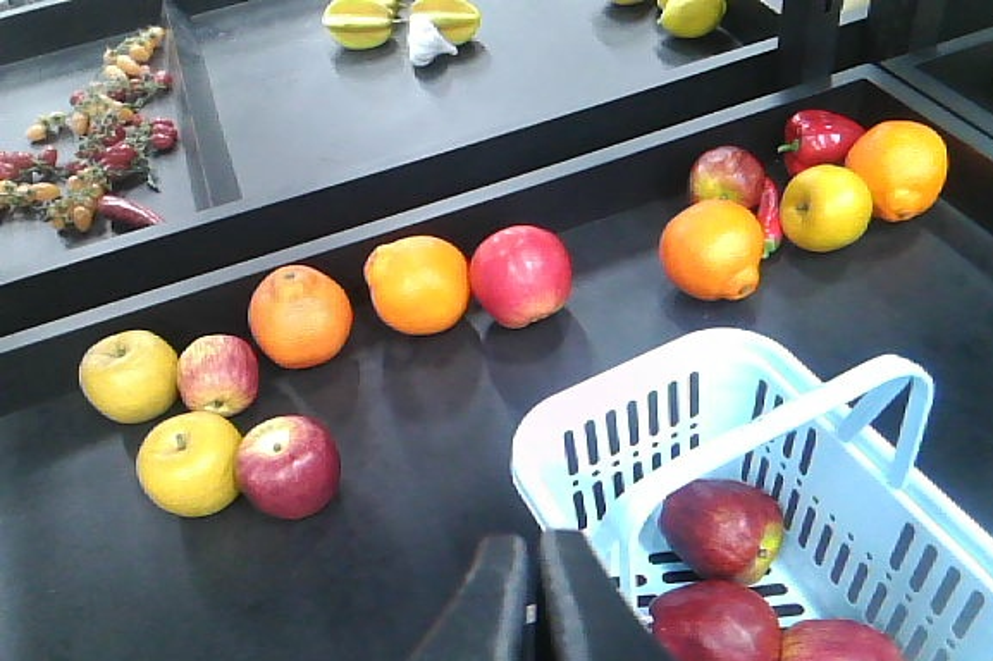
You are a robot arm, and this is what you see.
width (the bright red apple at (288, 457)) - 7.6 cm
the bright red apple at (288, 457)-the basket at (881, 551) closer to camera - the basket
